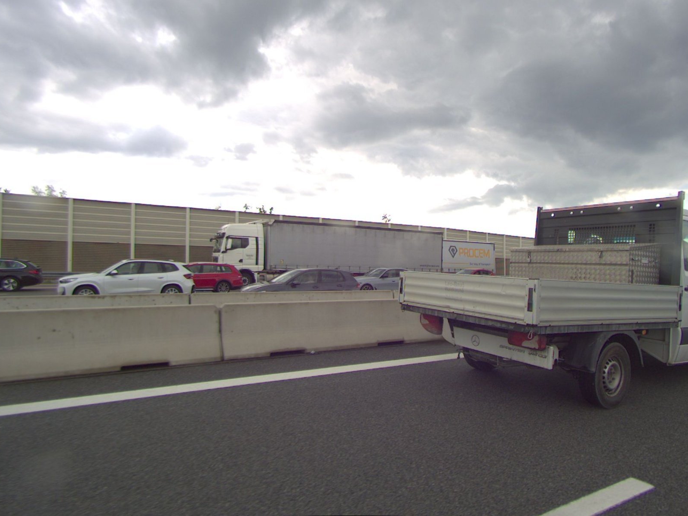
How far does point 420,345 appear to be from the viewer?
11.6 ft

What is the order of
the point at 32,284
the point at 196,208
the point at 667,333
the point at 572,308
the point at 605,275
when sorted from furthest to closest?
the point at 196,208
the point at 32,284
the point at 667,333
the point at 605,275
the point at 572,308

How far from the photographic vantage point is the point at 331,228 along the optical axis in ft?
90.3

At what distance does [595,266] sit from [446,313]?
7.15 ft

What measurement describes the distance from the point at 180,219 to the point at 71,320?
31228mm

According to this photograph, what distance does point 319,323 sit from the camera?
274cm

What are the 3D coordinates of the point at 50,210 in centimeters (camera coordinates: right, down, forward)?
(-2090, -325, 3085)

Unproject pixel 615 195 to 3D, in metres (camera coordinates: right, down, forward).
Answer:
(3.09, -0.69, 4.75)

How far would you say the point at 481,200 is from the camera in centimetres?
531

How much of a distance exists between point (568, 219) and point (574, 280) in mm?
613

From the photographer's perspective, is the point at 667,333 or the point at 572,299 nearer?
the point at 572,299

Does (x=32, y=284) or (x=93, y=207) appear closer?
(x=32, y=284)

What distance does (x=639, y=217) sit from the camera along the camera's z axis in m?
4.90

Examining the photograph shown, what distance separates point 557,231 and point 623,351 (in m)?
1.59

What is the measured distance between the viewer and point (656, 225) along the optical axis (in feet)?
16.9

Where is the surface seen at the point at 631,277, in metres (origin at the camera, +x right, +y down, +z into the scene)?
(3.27, 0.22, 4.71)

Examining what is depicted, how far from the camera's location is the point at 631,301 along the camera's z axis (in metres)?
4.67

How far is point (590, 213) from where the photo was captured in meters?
4.31

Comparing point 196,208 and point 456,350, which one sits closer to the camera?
point 456,350

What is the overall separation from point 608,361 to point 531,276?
1.46m

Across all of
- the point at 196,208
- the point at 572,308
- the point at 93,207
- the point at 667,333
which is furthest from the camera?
the point at 196,208

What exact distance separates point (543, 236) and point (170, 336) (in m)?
5.00

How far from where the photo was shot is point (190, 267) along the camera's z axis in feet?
53.5
